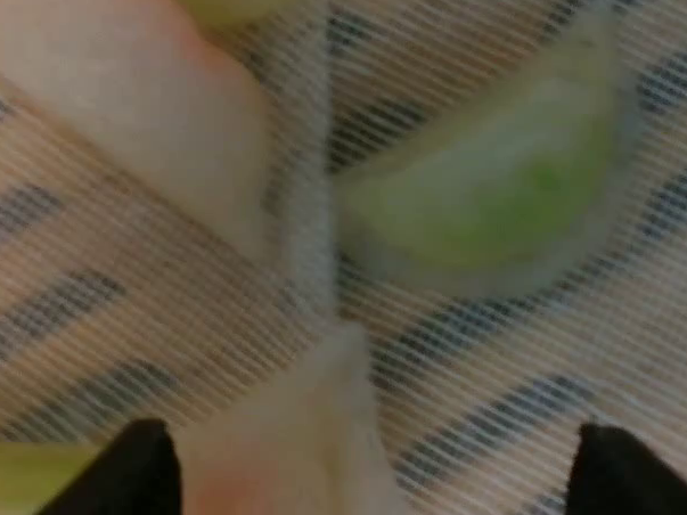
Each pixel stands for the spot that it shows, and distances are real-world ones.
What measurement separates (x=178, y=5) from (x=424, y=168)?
3.7 centimetres

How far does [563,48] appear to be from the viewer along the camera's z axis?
0.135 meters

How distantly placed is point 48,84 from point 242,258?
0.105 feet

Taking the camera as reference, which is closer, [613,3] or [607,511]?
[607,511]

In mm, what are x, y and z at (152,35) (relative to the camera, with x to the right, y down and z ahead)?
(-23, -26, 122)

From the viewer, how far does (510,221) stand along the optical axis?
13.3cm

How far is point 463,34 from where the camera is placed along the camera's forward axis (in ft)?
0.443

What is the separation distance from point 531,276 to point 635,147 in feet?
0.071

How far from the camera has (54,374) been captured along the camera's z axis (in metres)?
0.134

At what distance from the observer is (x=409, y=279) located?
0.134 meters

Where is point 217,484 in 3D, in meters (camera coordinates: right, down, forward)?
(-0.016, 0.029, 0.132)

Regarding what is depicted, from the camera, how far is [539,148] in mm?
133

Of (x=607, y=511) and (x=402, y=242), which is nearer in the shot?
(x=607, y=511)

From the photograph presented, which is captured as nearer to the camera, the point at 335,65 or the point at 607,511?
the point at 607,511

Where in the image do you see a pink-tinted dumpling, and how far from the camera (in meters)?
(283, 505), 0.132 meters

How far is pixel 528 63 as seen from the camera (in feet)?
0.442

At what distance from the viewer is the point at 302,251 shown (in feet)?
0.438
